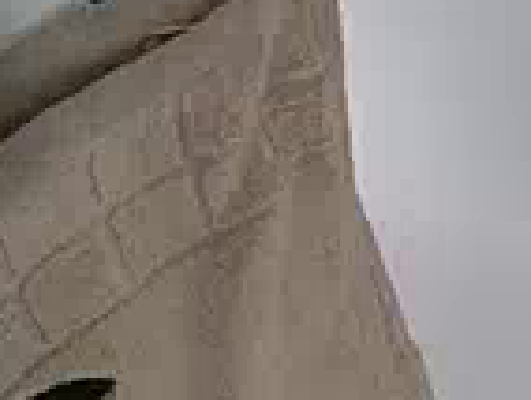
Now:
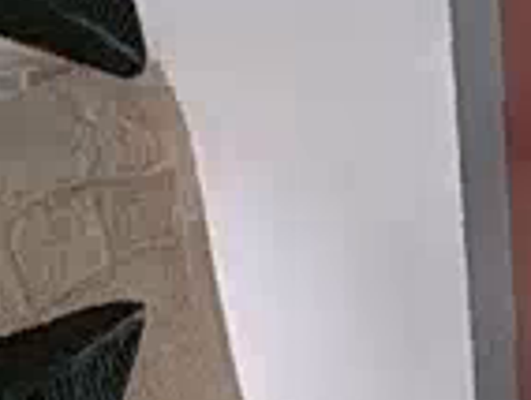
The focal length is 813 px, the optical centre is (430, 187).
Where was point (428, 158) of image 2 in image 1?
out of view
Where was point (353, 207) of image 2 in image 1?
out of view
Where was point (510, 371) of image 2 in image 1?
out of view
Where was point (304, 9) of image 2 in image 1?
out of view
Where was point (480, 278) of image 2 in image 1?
out of view
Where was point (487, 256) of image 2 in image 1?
out of view
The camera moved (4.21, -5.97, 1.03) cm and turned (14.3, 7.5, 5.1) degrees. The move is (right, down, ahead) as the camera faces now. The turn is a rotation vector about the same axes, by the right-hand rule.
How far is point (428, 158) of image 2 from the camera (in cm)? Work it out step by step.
Match in image 1: out of view, so can't triangulate
Depth by eye: about 43.7 cm
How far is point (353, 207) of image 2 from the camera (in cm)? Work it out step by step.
Match in image 1: out of view, so can't triangulate
Depth by eye: about 38.8 cm
